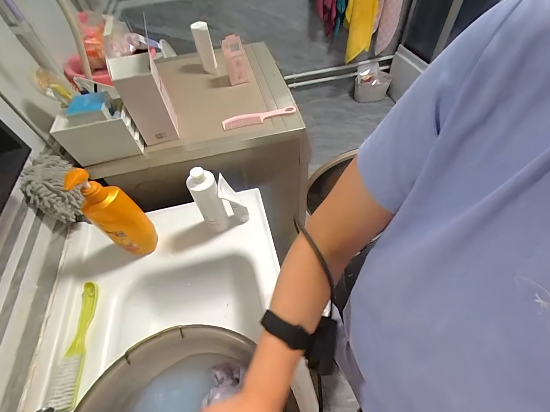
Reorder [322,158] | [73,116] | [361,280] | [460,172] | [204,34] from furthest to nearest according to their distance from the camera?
[322,158], [204,34], [73,116], [361,280], [460,172]

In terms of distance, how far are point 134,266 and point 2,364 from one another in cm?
25.6

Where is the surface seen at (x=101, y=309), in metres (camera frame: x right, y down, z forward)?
(-0.393, 0.235, 0.589)

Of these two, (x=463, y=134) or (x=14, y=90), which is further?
(x=14, y=90)

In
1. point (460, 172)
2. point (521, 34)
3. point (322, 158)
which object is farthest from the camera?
point (322, 158)

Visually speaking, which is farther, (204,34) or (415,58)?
(415,58)

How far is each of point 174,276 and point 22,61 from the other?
65.4 centimetres

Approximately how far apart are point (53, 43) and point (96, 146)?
1.448 feet

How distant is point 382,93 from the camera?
215.6 cm

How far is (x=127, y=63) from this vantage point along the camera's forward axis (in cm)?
55.6

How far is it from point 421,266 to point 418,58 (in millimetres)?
2365

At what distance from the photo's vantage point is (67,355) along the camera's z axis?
0.505 metres

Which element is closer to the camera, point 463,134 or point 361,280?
point 463,134

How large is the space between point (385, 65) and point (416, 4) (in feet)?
1.269

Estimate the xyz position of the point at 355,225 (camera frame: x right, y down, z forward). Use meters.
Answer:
(0.095, 0.023, 0.307)

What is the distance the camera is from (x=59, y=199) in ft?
1.924

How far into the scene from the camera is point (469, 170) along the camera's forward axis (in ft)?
0.616

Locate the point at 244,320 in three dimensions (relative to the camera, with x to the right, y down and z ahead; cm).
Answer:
(-8.3, 31.2, 70.6)

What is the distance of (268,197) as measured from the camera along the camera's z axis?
3.299 ft

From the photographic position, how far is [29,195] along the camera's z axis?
0.551 metres

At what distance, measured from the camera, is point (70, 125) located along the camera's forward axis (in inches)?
22.92

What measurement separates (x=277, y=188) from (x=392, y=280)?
2.434ft

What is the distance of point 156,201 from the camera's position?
861 mm
